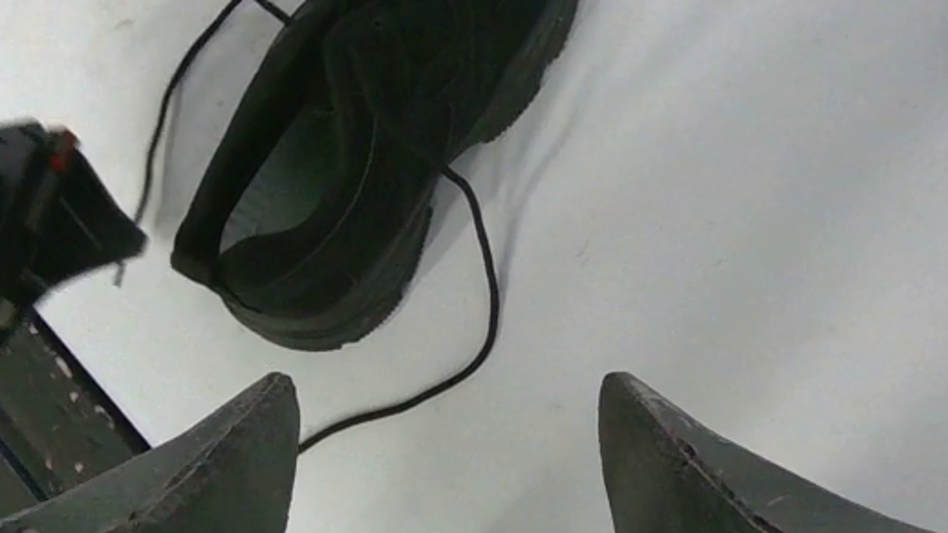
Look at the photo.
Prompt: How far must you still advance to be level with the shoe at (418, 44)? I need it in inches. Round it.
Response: approx. 8 in

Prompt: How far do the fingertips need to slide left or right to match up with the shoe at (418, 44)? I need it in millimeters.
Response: left by 13 mm

